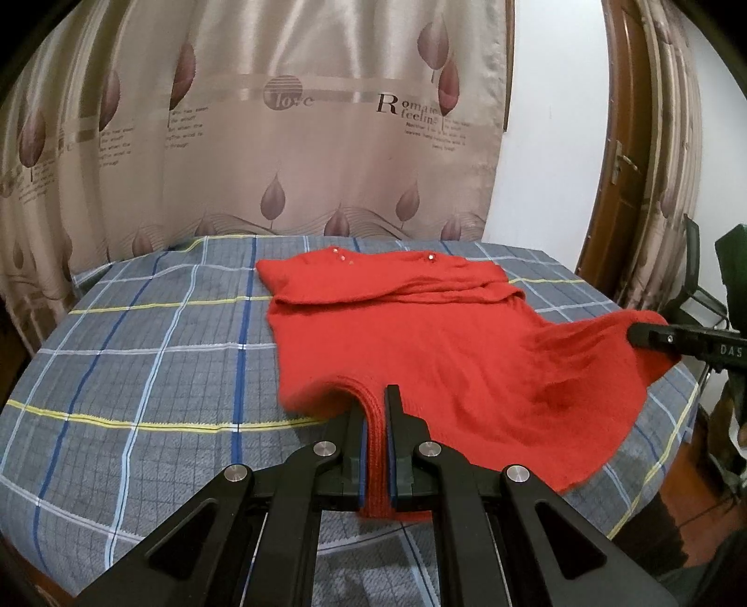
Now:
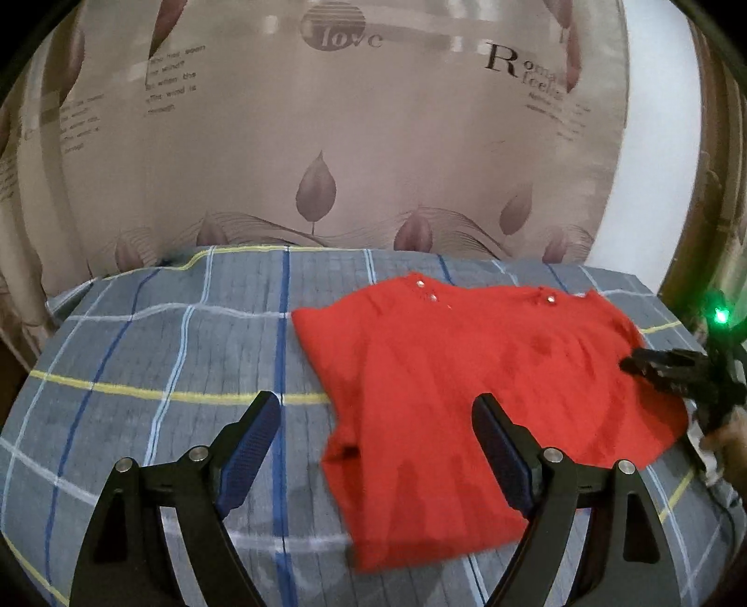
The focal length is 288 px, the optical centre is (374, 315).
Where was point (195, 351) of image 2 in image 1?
[200, 285]
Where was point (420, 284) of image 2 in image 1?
[335, 250]
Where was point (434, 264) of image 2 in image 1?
[350, 242]
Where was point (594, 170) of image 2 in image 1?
[479, 168]
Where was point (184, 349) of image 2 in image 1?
[193, 284]
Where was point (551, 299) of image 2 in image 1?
[431, 257]
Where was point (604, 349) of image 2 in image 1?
[464, 279]
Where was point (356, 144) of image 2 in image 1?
[297, 169]
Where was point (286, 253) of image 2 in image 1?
[254, 239]
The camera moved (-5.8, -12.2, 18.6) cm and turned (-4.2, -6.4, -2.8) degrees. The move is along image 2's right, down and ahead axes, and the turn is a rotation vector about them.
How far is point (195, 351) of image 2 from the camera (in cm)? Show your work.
In image 1: (200, 285)
Lens distortion: too large to triangulate
Depth by eye ≈ 22.6 cm
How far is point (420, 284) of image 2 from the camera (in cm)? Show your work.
In image 1: (335, 250)
Lens distortion: small
With the camera's turn undone = (335, 250) rotated by (4.2, 6.4, 2.8) degrees = (371, 227)
Shift in y = 227 - 284 = -57 px
Pixels from centre = 227 - 315 = -88 px
Depth = (focal length * move down - pixels from centre * move ahead) / shift = (288 * (-12.2) - (-88) * 18.6) / (-57) = (-3513.6 - (-1636.8)) / (-57) = -1876.8 / (-57) = 32.9 cm
